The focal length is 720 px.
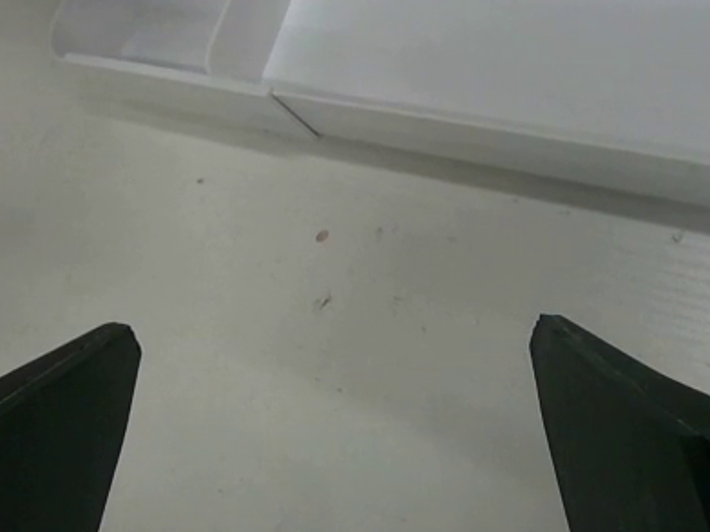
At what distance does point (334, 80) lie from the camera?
0.297m

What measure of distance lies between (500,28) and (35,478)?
0.760 feet

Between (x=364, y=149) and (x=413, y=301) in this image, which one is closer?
(x=413, y=301)

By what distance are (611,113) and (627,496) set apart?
17.7 centimetres

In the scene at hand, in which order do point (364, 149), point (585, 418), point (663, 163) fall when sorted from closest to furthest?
point (585, 418) → point (663, 163) → point (364, 149)

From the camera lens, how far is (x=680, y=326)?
0.221 m

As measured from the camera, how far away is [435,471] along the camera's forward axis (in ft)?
0.794

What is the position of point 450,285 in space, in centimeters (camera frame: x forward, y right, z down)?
(25.6, 3.4, 0.7)

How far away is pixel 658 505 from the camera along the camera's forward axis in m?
0.088

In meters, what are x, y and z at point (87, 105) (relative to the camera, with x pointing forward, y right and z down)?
(0.362, -0.137, -0.082)

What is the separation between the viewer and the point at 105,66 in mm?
298

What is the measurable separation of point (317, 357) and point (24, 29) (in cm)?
27.6

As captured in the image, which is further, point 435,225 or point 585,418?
point 435,225

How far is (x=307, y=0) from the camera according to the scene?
313mm

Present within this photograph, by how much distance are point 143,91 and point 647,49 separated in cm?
20.9

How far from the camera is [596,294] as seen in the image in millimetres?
234

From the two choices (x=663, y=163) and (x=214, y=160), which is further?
(x=214, y=160)

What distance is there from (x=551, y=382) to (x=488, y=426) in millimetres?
107

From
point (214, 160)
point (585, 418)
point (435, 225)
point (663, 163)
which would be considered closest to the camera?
point (585, 418)

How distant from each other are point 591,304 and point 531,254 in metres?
0.027

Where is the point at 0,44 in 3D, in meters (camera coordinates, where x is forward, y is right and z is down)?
(0.407, -0.206, -0.129)

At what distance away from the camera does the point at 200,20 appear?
340 millimetres

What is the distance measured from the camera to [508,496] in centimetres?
23.0
